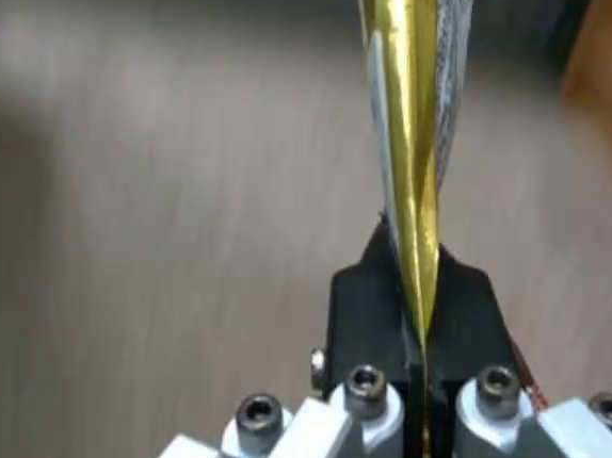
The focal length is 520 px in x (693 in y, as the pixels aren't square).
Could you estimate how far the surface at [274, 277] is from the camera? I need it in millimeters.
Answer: 296 mm
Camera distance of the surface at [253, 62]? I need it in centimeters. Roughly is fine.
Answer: 50 cm
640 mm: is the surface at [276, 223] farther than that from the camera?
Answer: No
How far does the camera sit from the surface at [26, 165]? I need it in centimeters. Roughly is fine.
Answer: 35 cm
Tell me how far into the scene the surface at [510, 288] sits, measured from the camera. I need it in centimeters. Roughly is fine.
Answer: 32 cm
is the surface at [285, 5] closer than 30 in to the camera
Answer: Yes
